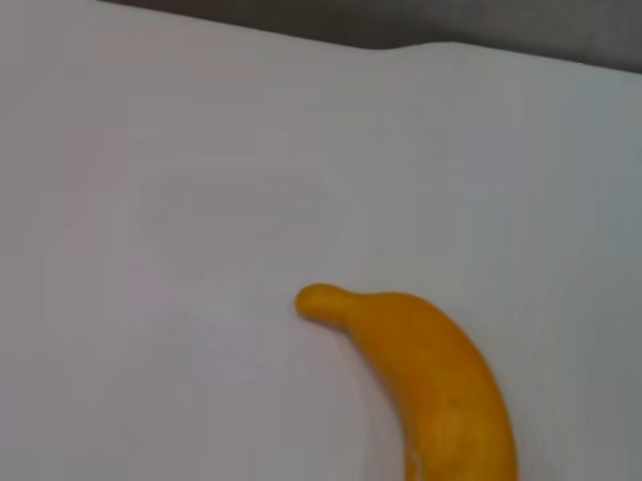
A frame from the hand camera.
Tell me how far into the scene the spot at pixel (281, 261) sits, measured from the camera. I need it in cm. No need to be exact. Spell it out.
thirty-one centimetres
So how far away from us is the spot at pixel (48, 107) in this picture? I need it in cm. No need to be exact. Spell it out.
thirty-eight centimetres
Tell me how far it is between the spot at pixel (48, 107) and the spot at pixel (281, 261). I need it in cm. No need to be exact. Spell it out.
nineteen centimetres
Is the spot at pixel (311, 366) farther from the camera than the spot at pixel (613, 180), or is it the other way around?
the spot at pixel (613, 180)
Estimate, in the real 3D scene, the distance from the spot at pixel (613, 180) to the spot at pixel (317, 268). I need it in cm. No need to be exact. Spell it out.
eighteen centimetres
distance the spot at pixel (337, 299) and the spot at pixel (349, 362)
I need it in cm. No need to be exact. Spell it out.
three centimetres
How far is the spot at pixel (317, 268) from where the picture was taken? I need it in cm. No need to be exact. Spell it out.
thirty-one centimetres
